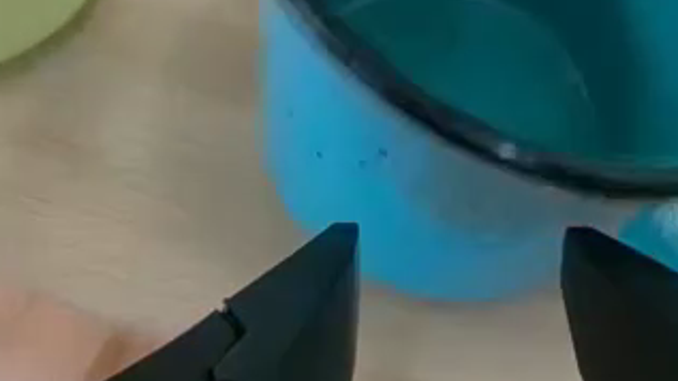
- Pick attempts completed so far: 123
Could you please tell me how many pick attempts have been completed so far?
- So far, 123 pick attempts have been completed.
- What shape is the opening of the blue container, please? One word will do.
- Round
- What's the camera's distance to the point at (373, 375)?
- 17.6 cm.
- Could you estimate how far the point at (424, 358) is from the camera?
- 18.0 cm.
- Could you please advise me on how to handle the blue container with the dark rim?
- Grip it gently but firmly and keep it upright so that nothing inside can spill.
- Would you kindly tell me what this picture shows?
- A blue container with a dark rim stands on a pale surface in front of two black gripper fingers, with part of a light green object in the top left corner and a blurry skin-toned area at the lower left.
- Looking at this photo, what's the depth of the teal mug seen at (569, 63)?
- 18.0 cm.
